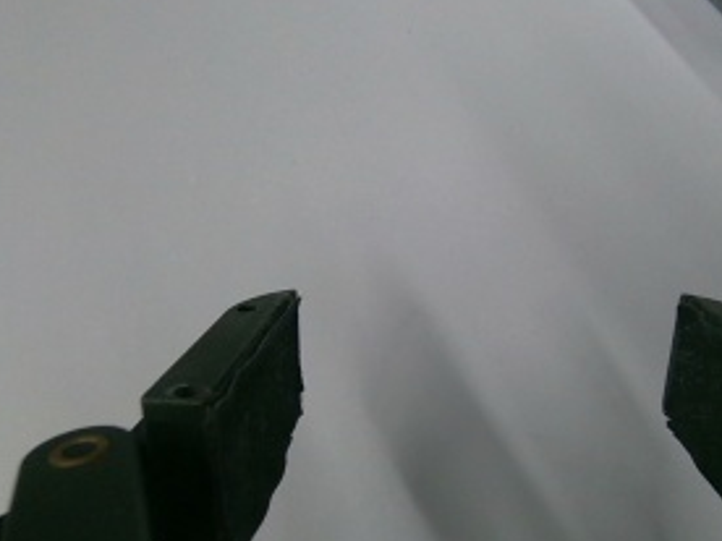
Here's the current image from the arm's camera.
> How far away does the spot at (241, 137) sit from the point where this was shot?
about 0.164 m
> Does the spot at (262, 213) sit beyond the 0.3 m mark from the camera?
nope
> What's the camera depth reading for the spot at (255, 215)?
about 0.155 m
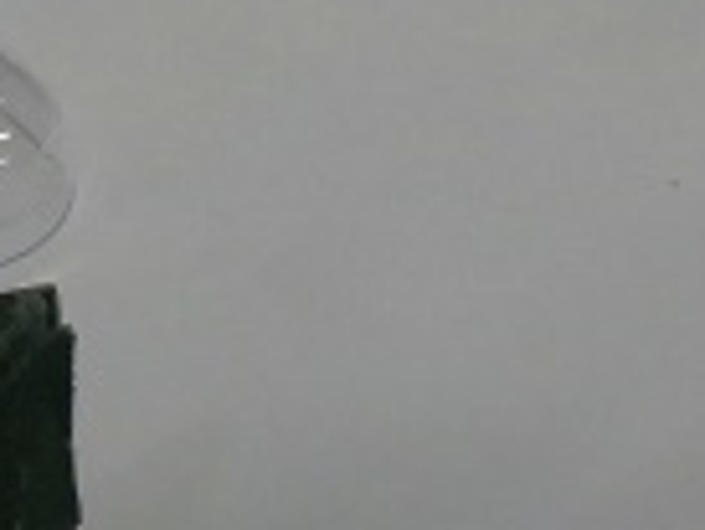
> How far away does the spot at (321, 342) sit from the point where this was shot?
about 0.211 m
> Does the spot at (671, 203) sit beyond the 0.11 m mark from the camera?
yep
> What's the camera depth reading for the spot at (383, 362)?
about 0.207 m
